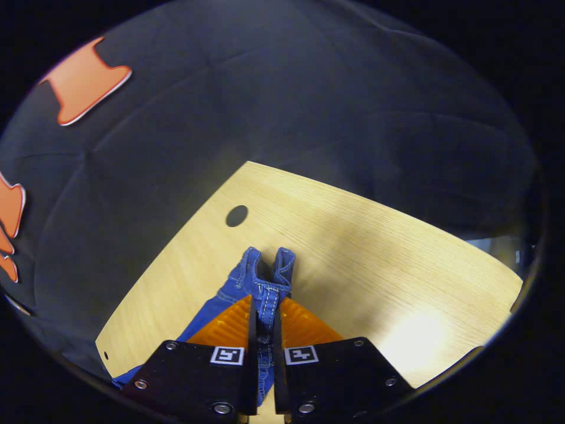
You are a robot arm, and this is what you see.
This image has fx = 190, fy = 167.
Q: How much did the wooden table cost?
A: The photo can't tell me what the table cost.
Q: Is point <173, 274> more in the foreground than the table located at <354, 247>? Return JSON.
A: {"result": false}
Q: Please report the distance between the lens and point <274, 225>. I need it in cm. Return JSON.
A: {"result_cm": 31.1}
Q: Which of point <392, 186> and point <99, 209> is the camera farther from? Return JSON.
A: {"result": "point <392, 186>"}
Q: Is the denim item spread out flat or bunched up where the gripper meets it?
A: It is bunched up where the gripper meets it.
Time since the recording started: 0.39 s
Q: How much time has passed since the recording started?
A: 0.39 s
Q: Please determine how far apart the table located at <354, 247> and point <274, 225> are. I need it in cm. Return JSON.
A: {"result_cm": 13.7}
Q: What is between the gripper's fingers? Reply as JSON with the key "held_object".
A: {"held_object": "blue denim garment"}
